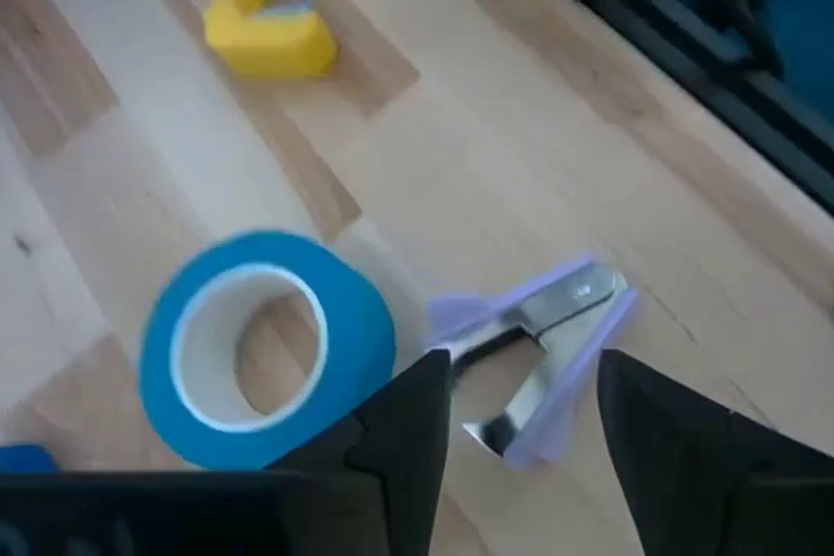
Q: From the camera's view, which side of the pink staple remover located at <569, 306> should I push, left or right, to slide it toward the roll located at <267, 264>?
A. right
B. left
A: A. right
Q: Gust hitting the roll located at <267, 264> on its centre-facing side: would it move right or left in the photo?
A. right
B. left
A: B. left
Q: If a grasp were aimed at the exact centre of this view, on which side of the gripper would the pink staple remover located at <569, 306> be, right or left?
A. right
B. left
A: A. right
